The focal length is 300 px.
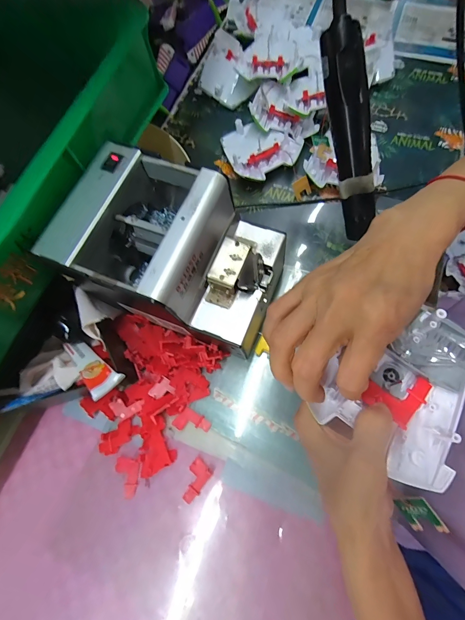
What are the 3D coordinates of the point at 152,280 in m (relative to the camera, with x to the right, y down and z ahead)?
(-0.058, -0.024, 0.227)

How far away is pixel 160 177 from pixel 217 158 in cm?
18.9

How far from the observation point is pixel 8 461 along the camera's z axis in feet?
1.159

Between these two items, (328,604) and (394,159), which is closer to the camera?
(328,604)

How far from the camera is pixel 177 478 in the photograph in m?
0.319

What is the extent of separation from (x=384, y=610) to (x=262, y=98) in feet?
1.744

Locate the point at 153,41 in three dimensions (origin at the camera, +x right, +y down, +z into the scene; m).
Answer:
(-0.127, -0.440, 0.473)

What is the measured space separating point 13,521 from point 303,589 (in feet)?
0.945

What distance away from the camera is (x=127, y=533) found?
12.44 inches

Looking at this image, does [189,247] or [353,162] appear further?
[353,162]

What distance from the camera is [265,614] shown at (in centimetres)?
28.1

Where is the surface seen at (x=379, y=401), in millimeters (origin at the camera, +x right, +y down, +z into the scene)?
(100, 61, 200)

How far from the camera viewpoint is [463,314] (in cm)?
32.9

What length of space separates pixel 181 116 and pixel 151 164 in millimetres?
262

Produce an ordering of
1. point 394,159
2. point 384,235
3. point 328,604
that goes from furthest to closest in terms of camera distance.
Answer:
1. point 394,159
2. point 328,604
3. point 384,235

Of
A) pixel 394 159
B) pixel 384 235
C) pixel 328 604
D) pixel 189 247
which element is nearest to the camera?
pixel 384 235

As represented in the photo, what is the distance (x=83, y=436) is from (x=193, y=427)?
0.122 metres

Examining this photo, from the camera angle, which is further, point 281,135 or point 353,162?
point 281,135

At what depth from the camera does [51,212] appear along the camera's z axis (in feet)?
0.853

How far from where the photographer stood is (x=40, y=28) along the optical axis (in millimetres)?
316

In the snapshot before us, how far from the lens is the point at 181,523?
0.308 m

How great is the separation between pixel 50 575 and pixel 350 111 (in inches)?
20.67

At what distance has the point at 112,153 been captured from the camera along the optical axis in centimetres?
26.7
